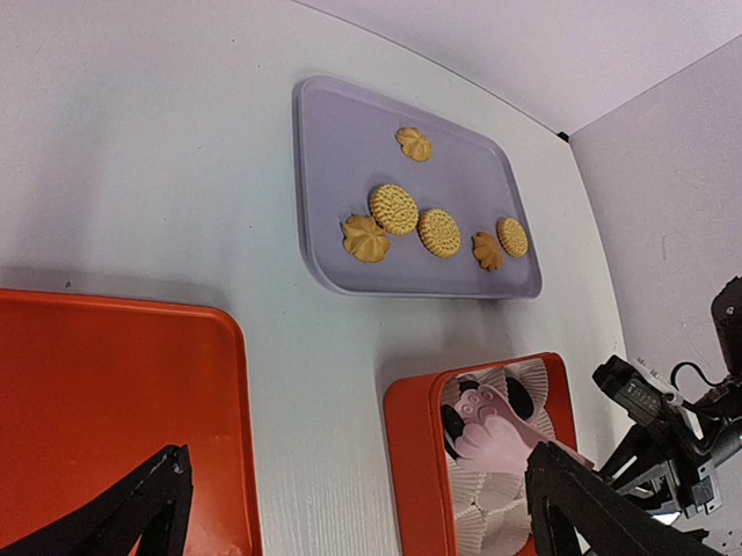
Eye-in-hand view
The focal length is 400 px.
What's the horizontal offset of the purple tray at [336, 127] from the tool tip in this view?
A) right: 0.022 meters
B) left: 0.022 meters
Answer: B)
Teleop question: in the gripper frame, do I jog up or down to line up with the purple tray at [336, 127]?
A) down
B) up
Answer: B)
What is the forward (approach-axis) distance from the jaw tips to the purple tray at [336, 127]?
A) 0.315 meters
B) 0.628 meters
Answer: A)
